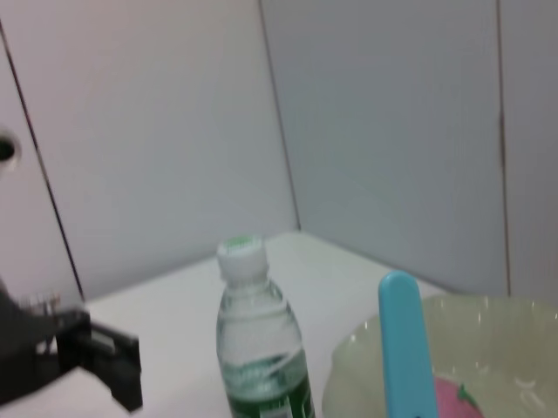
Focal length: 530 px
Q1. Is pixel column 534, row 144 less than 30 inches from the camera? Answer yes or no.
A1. yes

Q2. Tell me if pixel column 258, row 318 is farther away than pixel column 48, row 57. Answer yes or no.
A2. no

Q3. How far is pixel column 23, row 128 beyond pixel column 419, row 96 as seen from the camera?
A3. Around 5.5 inches, I think.

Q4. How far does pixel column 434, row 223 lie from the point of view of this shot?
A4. Estimated at 23.5 inches.

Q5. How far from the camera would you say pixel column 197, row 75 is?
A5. I'd say 30.2 inches.

